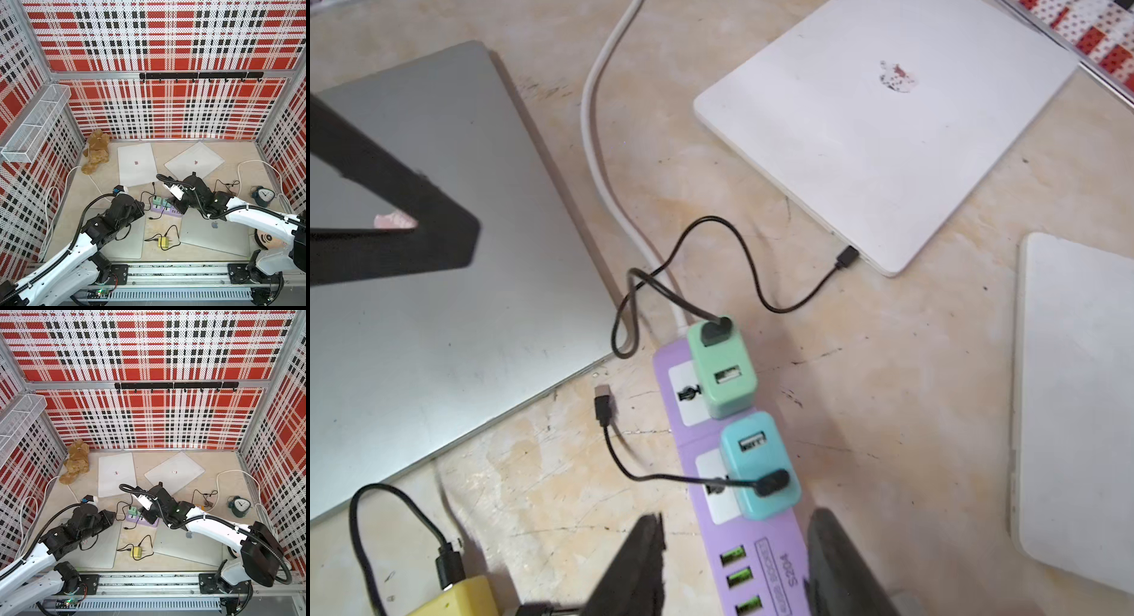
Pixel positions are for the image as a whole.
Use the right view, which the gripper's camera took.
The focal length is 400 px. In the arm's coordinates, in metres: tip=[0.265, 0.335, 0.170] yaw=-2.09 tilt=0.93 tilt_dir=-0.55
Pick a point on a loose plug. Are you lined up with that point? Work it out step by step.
Loose plug: at (604, 403)
Where the gripper would land if lowered vertically: (720, 542)
Offset right in the picture: about -0.073 m
Offset up in the picture: about 0.070 m
Picture right, in the arm's axes = (cos(yaw), sin(yaw)) = (cos(-2.09), sin(-2.09)) = (-0.496, -0.868)
Picture up, in the arm's axes = (-sin(yaw), cos(yaw)) = (0.868, -0.496)
Move = offset right * picture right + offset up * picture up = -0.073 * (-0.496, -0.868) + 0.070 * (0.868, -0.496) = (0.097, 0.029) m
New position = tip + move = (0.265, 0.335) + (0.097, 0.029) = (0.362, 0.364) m
Distance to move = sqrt(0.097^2 + 0.029^2) = 0.101 m
Lined up (within 0.02 m)? 0.101 >= 0.02, so no
